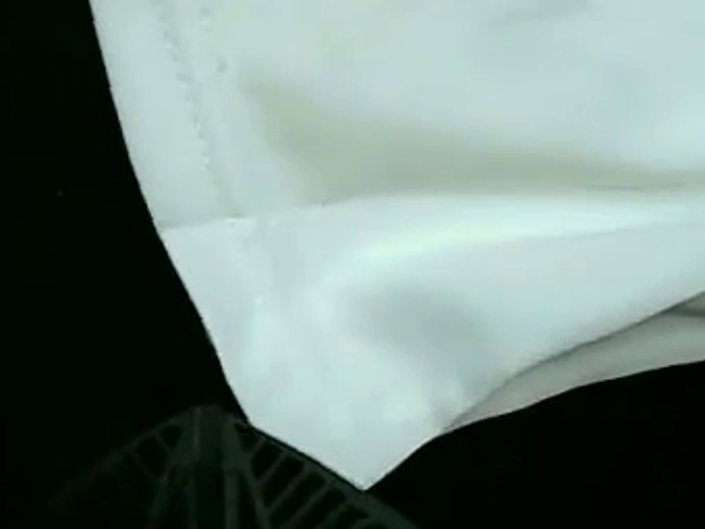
The white shirt at pixel <529, 133> — depth? Reply in plain English.
Seen from the camera, the white shirt at pixel <529, 133> lies at a depth of 6.2 inches.
In the actual world, the surface at <166, 449> is how far from the surface at <430, 297>? Reply in plain English.
A straight line from the surface at <166, 449> to the surface at <430, 297> would be 2.2 inches long.
Estimate how far from the lens the surface at <486, 166> is. Reply in plain English.
The distance from the camera to the surface at <486, 166> is 6.3 inches.
Camera distance of the surface at <695, 54>? Reply in plain English.
The distance between the lens and the surface at <695, 54> is 6.2 inches.
Next: the surface at <119, 295> or the surface at <206, 469>, which is closer to the camera? Reply in plain English.
Of the surface at <206, 469> and the surface at <119, 295>, the one nearer the lens is the surface at <206, 469>.
From where the camera sits, does the surface at <430, 297> lie nearer than the surface at <166, 449>?
Nope.
Need depth of the surface at <71, 115> from the camera. Reply in plain English.
The photo places the surface at <71, 115> at a depth of 6.4 inches.
